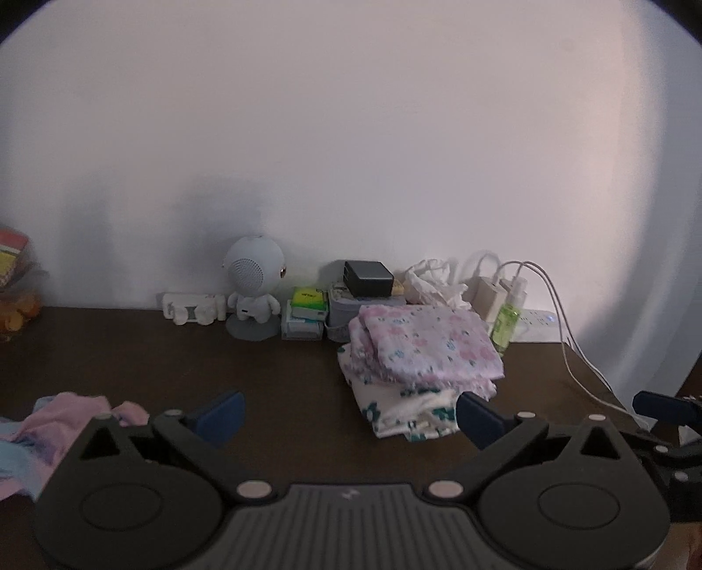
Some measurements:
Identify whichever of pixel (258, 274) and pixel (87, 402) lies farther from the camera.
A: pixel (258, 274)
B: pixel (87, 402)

A

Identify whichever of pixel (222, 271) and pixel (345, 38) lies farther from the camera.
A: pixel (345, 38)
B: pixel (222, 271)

B

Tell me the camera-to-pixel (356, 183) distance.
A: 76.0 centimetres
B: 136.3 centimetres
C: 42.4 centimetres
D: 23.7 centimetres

C

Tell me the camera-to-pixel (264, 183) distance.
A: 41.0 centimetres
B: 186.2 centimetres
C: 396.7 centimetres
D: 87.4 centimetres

A

